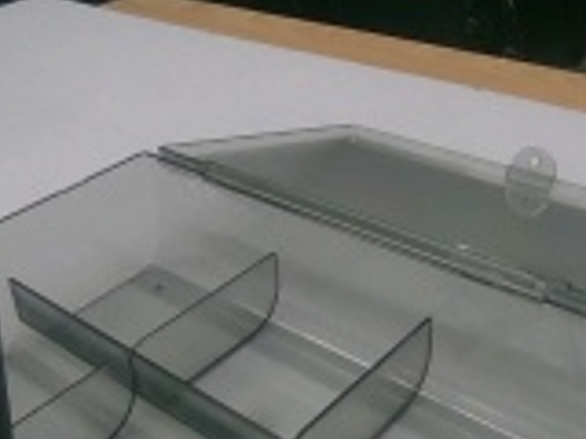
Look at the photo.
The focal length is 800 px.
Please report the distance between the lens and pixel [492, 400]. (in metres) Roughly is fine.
0.22 metres.
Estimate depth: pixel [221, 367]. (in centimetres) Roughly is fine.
24 centimetres.
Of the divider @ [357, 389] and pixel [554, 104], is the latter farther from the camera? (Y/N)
Y.
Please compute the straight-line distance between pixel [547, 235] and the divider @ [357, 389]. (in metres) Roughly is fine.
0.13 metres.
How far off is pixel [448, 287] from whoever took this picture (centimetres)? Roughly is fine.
21 centimetres.
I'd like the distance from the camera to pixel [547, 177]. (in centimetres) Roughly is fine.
32 centimetres.
